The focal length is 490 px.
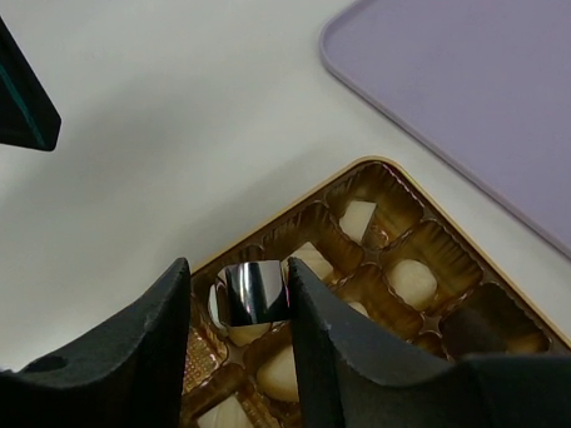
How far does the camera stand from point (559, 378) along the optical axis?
1.41 inches

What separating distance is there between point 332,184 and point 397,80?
140 mm

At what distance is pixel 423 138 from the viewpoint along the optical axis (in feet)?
1.126

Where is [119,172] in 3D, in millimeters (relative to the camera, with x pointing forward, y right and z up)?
(325, -113, 29)

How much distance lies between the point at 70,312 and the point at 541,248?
0.296 meters

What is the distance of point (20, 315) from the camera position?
281 mm

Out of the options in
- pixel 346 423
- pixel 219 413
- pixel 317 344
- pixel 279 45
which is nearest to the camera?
pixel 346 423

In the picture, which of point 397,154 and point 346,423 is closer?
point 346,423

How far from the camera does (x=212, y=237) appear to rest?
12.25 inches

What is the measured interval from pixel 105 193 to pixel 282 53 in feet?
0.562

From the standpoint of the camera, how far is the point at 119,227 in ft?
1.012

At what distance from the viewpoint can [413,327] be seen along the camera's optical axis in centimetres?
24.9

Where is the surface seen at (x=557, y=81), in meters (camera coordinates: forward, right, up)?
(0.381, 0.204, 0.100)

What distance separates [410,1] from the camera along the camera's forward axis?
0.405 metres

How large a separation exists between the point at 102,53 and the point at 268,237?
21.7 cm

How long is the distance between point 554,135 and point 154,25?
1.017 feet

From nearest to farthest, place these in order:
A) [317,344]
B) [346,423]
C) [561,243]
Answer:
[346,423] < [317,344] < [561,243]

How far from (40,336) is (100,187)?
0.101 m

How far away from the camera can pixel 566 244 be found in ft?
1.046

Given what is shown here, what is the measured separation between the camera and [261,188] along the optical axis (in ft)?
1.075

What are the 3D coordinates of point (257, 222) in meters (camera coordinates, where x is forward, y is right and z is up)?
(0.318, -0.019, -0.005)

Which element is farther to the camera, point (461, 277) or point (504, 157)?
point (504, 157)

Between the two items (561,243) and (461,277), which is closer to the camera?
(461,277)
